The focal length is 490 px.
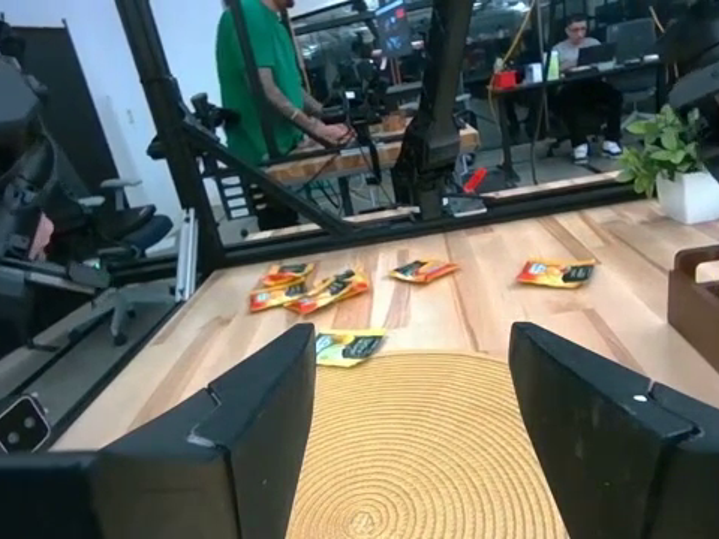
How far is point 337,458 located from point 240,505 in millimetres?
293

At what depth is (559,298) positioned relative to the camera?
487 mm

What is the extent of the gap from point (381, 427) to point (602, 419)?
1.008 feet

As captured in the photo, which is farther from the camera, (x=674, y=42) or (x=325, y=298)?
(x=325, y=298)

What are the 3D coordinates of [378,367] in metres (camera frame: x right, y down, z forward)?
(0.017, 0.088, 0.437)

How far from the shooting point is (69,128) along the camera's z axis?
3.061 meters

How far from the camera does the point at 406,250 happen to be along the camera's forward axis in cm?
70.8

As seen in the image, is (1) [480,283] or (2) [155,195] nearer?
(1) [480,283]

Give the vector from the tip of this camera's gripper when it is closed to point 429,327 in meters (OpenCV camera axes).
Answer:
(0.056, 0.040, 0.380)

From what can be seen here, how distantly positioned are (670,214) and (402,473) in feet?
1.745

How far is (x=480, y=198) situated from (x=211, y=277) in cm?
44.8

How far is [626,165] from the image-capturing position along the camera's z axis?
63.7 centimetres

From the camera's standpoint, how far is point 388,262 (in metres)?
0.679

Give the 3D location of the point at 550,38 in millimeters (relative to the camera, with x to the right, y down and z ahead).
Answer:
(1753, -2117, 4367)

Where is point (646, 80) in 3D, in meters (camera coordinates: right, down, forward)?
(2.660, -1.754, 4.379)

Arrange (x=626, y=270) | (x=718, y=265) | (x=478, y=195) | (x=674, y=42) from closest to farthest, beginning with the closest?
(x=674, y=42) < (x=718, y=265) < (x=626, y=270) < (x=478, y=195)

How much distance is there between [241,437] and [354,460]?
294mm

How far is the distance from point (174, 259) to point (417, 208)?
0.407 m

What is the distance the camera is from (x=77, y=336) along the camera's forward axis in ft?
8.791

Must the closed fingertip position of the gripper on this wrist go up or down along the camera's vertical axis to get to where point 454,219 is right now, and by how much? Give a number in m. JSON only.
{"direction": "up", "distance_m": 0.095}

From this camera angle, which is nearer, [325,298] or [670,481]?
[670,481]

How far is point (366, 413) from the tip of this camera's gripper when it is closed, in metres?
0.288

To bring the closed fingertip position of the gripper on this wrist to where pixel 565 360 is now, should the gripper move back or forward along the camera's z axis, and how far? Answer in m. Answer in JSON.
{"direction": "back", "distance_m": 0.025}

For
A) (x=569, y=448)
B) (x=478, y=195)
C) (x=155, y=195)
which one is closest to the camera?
(x=569, y=448)

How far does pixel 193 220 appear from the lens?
756 mm

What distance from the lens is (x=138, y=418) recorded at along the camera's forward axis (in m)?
0.441

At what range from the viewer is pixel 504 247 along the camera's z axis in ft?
2.103
